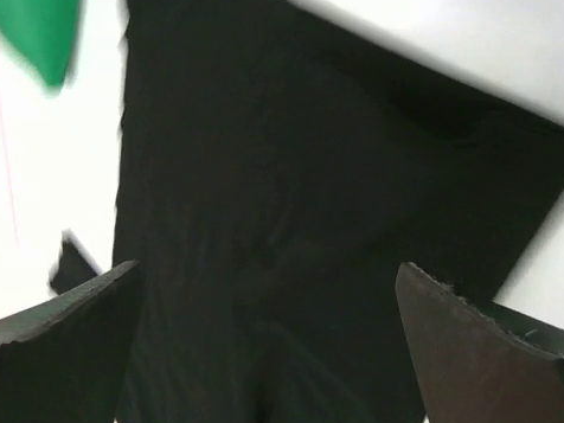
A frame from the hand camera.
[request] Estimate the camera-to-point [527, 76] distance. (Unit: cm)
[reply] Roughly 19.2cm
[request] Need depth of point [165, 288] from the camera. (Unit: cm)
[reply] Roughly 47.3cm
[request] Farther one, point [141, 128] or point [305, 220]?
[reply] Point [141, 128]
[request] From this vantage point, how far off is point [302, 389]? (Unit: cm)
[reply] Roughly 36.6cm
